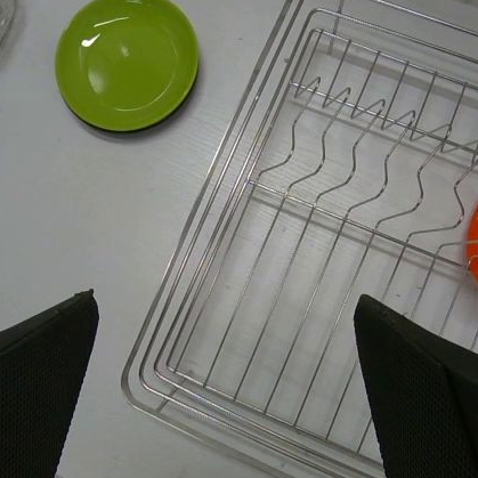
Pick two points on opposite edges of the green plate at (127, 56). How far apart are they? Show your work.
True size ≈ 15.1 cm
Edges: (55, 60), (197, 60)
Size in pixels = 197 - 55 = 142 px
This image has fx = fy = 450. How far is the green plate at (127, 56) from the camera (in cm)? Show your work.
Depth = focal length · true size / size in pixels = 450 · 15.1 / 142 = 47.9 cm
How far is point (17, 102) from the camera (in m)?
0.484
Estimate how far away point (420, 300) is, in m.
0.431
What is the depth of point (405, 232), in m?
0.439
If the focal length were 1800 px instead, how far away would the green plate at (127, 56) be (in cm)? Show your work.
Depth = focal length · true size / size in pixels = 1800 · 15.1 / 142 = 191.4 cm
